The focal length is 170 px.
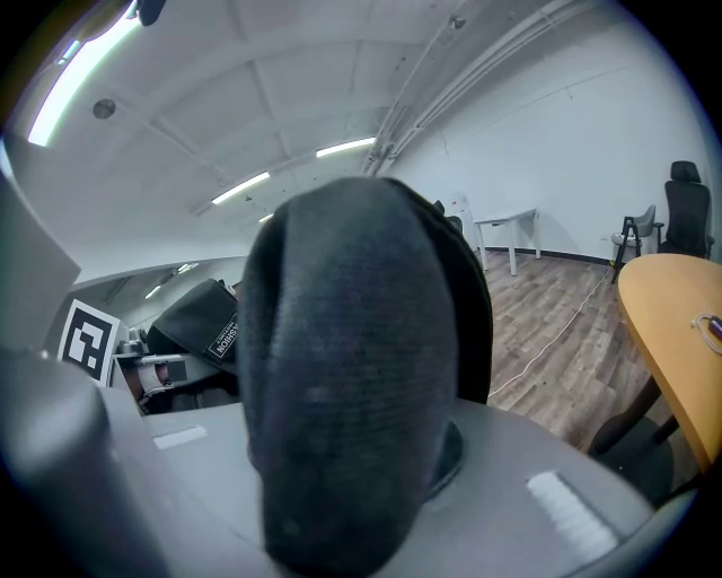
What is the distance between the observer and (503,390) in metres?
0.76

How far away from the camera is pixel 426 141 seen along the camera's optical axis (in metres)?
3.02

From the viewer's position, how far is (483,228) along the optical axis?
2878 millimetres

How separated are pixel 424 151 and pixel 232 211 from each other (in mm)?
5706

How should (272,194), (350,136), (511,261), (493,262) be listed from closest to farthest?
(511,261), (493,262), (350,136), (272,194)

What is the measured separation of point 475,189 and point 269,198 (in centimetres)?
569.1

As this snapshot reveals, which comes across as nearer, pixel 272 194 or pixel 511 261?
pixel 511 261

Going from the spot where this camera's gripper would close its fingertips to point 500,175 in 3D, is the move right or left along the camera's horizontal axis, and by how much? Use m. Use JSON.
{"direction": "right", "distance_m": 2.257}

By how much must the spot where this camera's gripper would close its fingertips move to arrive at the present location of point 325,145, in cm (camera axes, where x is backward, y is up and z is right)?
(-334.2, 369.7, -88.2)

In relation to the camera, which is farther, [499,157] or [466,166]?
[466,166]

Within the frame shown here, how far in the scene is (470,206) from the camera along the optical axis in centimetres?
285.9

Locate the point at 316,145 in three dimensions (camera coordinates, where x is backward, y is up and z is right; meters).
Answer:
(-3.315, 3.531, -1.079)

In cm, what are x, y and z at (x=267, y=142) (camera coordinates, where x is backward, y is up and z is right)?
(-256.6, 302.3, -189.7)

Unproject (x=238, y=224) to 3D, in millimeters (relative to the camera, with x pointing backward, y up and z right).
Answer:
(-5024, 2359, -4304)

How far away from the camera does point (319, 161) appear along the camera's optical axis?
4.02m

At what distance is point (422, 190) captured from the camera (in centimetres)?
400.2

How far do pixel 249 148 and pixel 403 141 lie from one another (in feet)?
10.66

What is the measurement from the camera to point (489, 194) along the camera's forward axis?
7.774ft

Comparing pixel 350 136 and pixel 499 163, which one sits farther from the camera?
pixel 350 136

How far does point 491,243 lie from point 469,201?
93.3cm

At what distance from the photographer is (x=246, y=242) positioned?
556.4 cm

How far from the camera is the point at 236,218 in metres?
4.75

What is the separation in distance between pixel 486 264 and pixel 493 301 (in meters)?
1.04

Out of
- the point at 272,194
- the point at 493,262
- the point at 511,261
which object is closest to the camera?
the point at 511,261

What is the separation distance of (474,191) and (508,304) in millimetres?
2460

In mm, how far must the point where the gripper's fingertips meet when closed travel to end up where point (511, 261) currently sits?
2598
